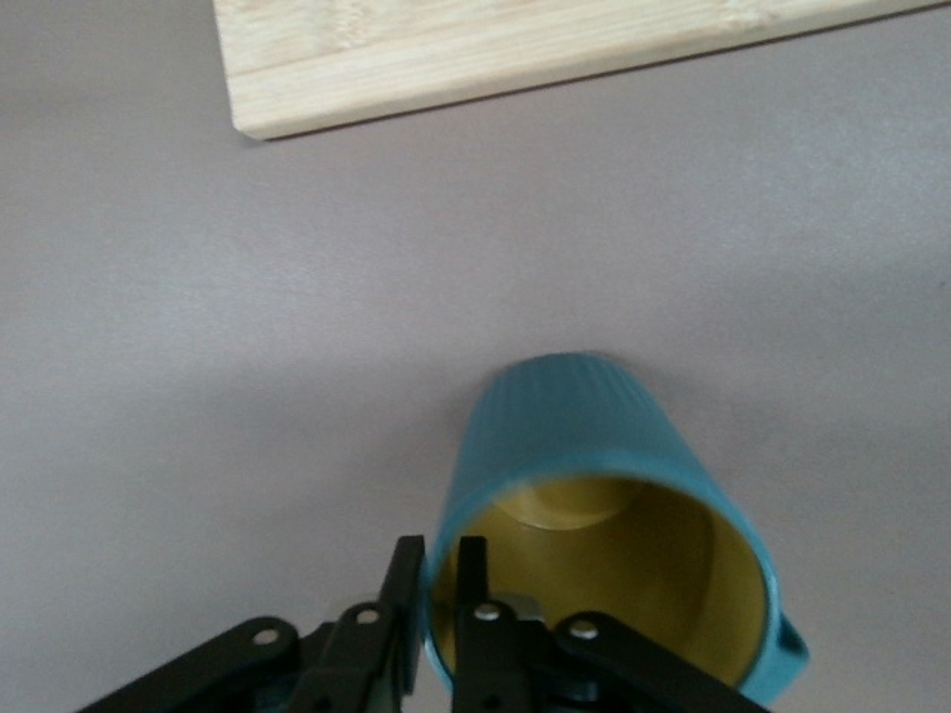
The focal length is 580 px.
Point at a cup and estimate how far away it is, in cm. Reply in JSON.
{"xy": [599, 513], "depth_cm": 23.1}
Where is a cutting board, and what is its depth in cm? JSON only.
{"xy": [312, 66], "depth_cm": 22.4}
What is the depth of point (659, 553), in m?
0.202
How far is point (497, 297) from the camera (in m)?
0.240
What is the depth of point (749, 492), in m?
0.232
